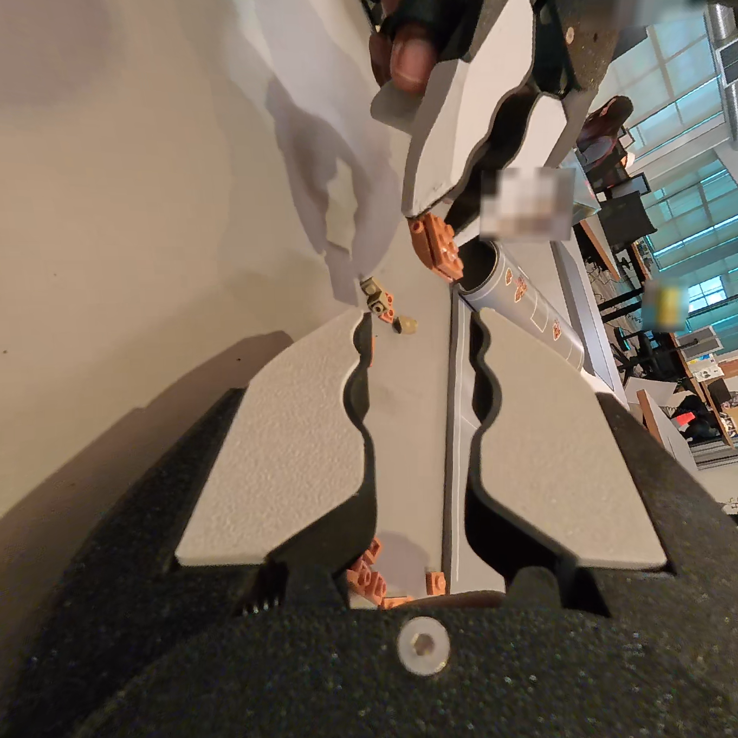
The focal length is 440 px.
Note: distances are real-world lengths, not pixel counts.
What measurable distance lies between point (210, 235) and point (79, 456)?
8.3 cm

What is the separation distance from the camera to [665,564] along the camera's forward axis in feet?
0.195

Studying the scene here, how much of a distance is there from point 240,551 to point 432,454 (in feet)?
0.501

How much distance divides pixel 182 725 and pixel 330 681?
0.048ft

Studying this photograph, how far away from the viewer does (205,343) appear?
144 mm

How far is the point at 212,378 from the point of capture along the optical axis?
0.463 ft

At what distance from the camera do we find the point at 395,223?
0.867ft

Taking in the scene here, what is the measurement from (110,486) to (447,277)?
127mm

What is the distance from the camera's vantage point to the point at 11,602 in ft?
0.315

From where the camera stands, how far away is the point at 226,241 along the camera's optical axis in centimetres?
16.3

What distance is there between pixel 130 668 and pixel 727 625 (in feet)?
0.240

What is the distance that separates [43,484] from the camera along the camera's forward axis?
105mm

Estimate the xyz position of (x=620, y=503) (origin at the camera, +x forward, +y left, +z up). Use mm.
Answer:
(67, -41, -21)

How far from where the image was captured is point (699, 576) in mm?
57

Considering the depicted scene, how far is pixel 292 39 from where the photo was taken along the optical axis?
25.0 cm

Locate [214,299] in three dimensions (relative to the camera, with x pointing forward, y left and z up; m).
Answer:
(0.152, 0.050, 0.024)

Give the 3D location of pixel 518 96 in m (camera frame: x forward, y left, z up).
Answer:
(0.179, -0.067, 0.121)
